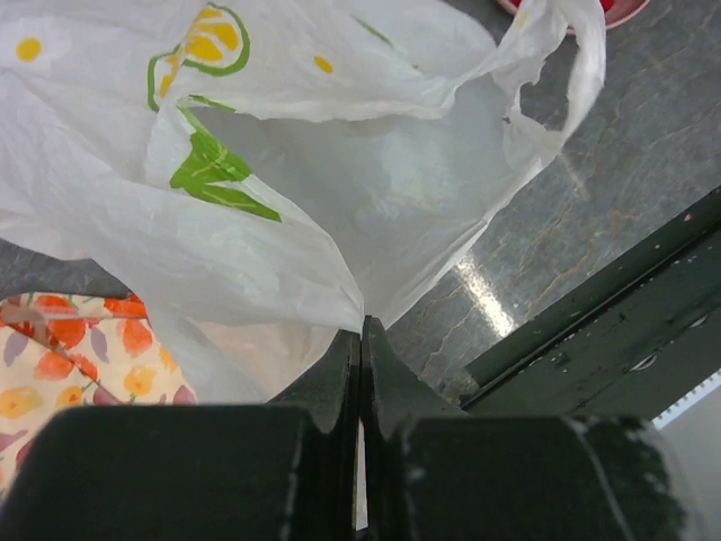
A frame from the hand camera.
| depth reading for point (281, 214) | 151 mm |
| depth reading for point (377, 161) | 391 mm |
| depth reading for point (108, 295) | 390 mm |
